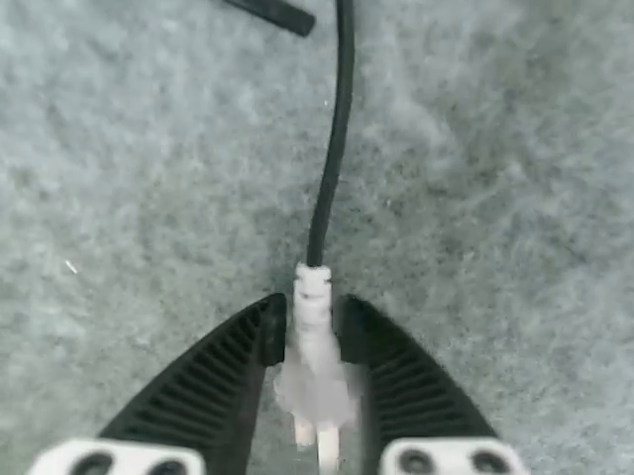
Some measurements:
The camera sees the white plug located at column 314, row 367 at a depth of 4.7in.
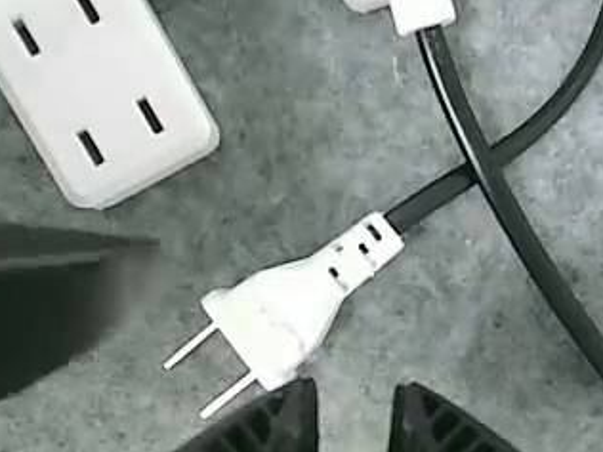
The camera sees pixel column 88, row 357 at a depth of 7.1in.
